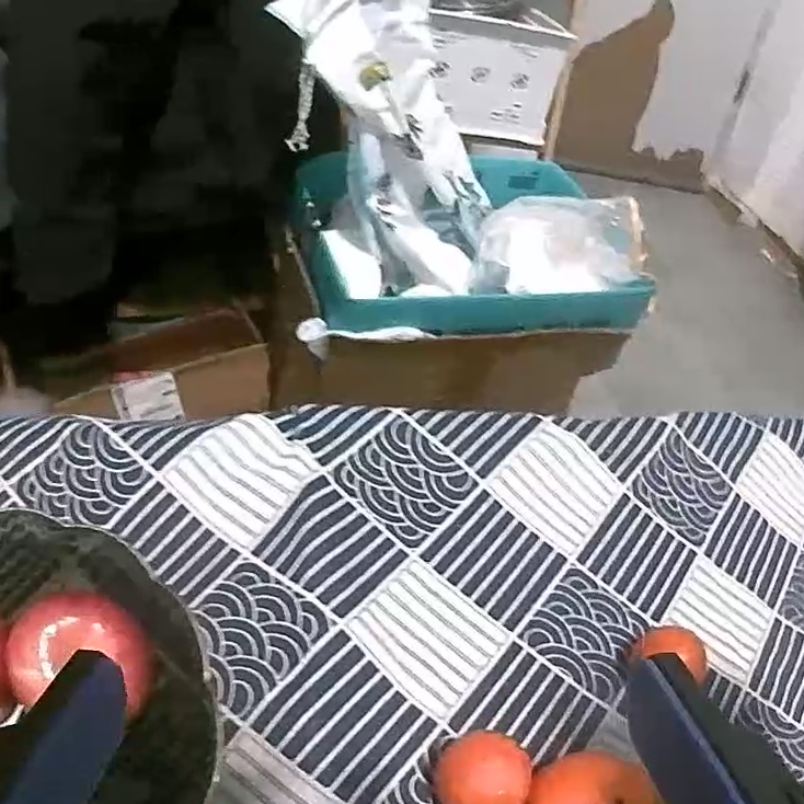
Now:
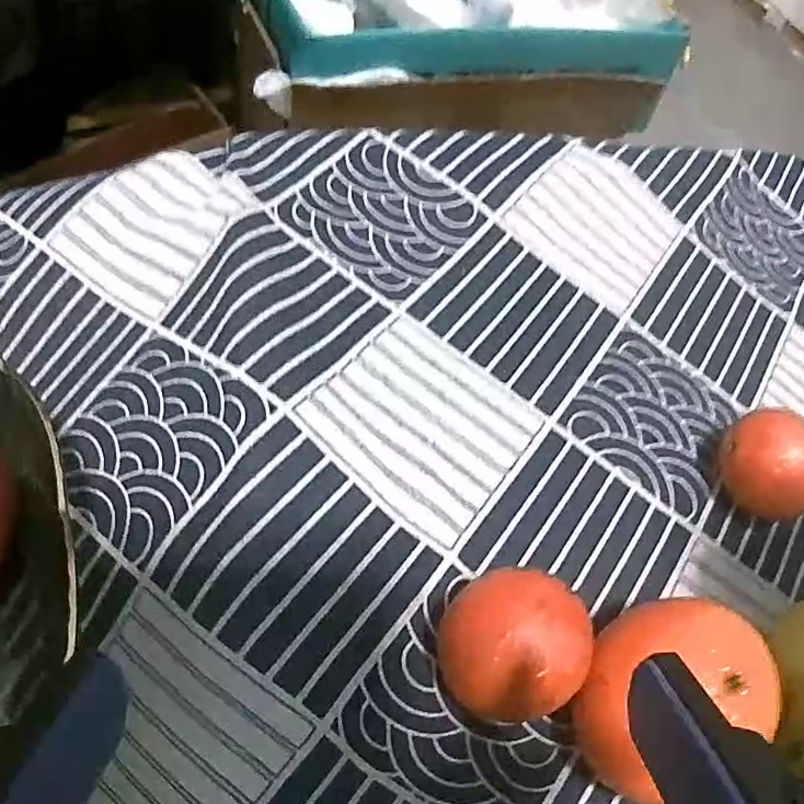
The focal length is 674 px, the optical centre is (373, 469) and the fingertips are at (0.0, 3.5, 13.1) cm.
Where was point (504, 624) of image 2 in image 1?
[474, 767]
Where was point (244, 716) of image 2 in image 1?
out of view
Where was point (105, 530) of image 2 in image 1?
[214, 692]
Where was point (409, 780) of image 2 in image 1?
out of view
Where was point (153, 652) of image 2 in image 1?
[248, 771]
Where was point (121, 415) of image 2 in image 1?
[223, 615]
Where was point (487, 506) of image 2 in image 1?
[468, 691]
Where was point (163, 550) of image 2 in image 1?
[260, 710]
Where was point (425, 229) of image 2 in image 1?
[434, 492]
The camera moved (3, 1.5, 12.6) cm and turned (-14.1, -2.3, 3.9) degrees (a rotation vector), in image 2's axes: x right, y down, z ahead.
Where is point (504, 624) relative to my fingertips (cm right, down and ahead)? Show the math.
Match in image 1: (474, 767)
Lens distortion: too large to triangulate
Depth ≈ 17.6 cm
Right of the camera ≈ 3.6 cm
Down from the camera ≈ 4.2 cm
From the fingertips = (right, down, depth) - fingertips = (3.6, 4.2, 17.6) - (0.0, 3.5, 13.1) = (3.6, 0.7, 4.5) cm
Between the fingers? no
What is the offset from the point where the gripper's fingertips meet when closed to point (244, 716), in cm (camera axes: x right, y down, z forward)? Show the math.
Match in image 1: out of view, so can't triangulate
Depth ≈ 18.1 cm
Right of the camera ≈ -3.7 cm
Down from the camera ≈ 7.1 cm
From the fingertips = (right, down, depth) - fingertips = (-3.7, 7.1, 18.1) - (0.0, 3.5, 13.1) = (-3.7, 3.6, 5.0) cm
Between the fingers? no
